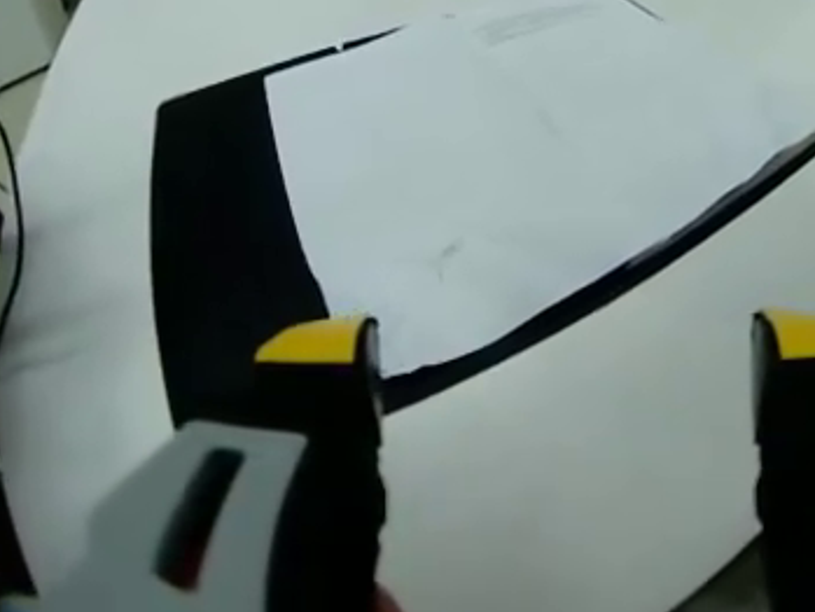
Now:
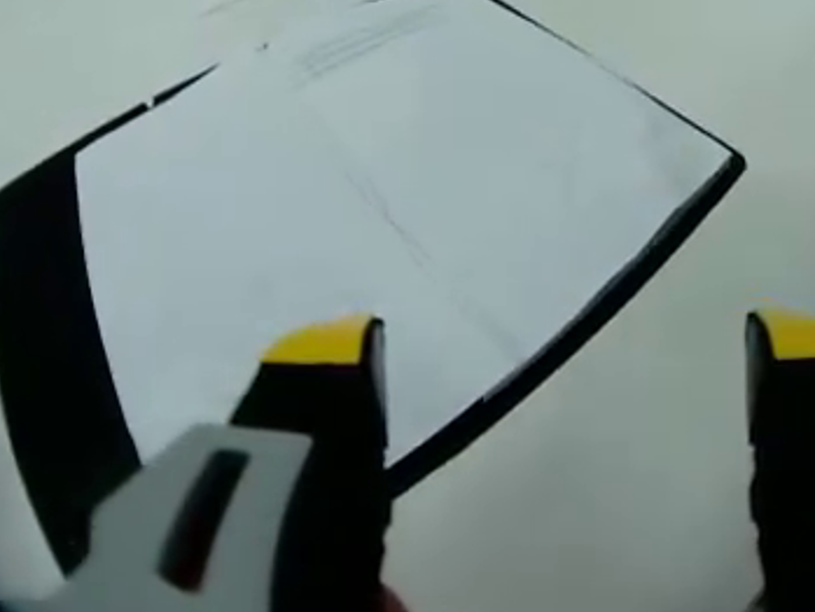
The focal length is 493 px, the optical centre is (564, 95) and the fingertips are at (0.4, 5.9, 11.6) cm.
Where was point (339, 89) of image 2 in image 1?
[522, 58]
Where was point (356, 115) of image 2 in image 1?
[537, 74]
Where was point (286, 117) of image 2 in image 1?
[475, 70]
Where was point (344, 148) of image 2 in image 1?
[529, 95]
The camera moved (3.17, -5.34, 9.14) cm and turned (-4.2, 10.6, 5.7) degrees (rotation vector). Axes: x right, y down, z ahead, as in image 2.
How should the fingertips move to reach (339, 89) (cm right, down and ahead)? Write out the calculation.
In image 1: (522, 58)
Lens distortion: too large to triangulate
Depth ≈ 30.4 cm
Right of the camera ≈ -14.9 cm
Down from the camera ≈ -0.4 cm
Offset = (right, down, depth) − fingertips = (-14.9, -0.4, 30.4) − (0.4, 5.9, 11.6) = (-15.3, -6.3, 18.8) cm
Between the fingers? no
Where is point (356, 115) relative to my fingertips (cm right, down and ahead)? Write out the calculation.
In image 1: (537, 74)
Lens distortion: too large to triangulate
Depth ≈ 28.8 cm
Right of the camera ≈ -13.0 cm
Down from the camera ≈ 1.2 cm
Offset = (right, down, depth) − fingertips = (-13.0, 1.2, 28.8) − (0.4, 5.9, 11.6) = (-13.4, -4.7, 17.2) cm
Between the fingers? no
